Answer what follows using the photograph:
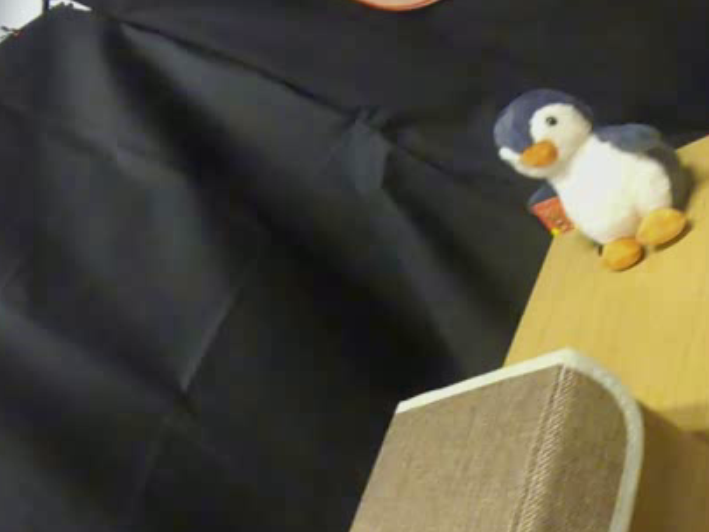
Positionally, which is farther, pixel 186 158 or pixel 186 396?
pixel 186 158

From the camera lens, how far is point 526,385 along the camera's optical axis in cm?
27.6

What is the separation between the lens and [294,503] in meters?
0.865

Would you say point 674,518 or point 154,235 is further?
point 154,235

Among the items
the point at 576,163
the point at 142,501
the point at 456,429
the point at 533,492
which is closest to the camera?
the point at 533,492

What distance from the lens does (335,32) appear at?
0.926 meters

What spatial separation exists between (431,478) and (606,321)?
33.0 cm

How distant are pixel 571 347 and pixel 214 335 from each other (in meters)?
0.609

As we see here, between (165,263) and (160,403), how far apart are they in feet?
0.882

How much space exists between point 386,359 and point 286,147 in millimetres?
500

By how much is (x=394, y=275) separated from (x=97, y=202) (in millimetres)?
599

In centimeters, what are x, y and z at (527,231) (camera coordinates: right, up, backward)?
(33.4, 8.4, -110.7)

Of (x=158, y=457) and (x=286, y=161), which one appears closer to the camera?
(x=158, y=457)

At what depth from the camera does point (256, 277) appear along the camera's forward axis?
1.022 m

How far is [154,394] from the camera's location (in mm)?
887

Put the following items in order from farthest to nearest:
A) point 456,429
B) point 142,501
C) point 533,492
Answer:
point 142,501 > point 456,429 > point 533,492

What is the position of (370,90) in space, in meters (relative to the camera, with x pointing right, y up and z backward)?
(0.004, 0.373, -1.026)

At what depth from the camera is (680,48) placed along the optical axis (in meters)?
0.612

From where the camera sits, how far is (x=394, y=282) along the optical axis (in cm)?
109.5

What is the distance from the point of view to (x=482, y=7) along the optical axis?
742 mm

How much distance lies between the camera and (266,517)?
33.17 inches

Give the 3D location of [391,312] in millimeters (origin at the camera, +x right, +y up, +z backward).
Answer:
(69, -100, -1079)

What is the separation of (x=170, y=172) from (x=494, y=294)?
68.5 cm
